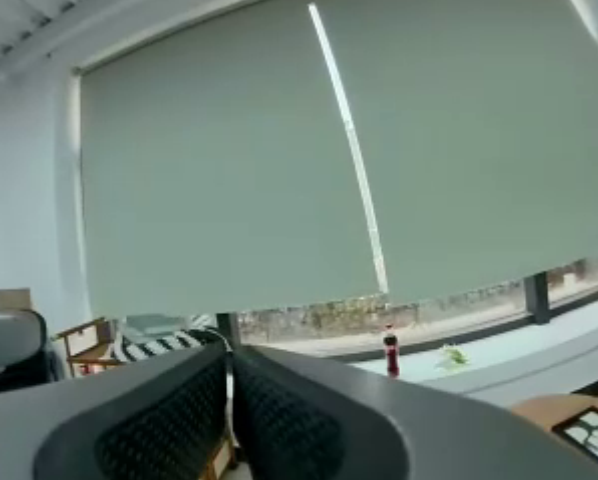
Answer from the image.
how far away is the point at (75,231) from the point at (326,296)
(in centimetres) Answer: approx. 169.7 cm
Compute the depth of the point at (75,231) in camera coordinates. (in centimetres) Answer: approx. 172.3 cm
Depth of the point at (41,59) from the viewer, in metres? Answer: approx. 1.558 m
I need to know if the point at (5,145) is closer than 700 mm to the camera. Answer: no
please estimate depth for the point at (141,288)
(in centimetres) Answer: approx. 173.0 cm
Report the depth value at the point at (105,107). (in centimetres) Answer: approx. 171.6 cm
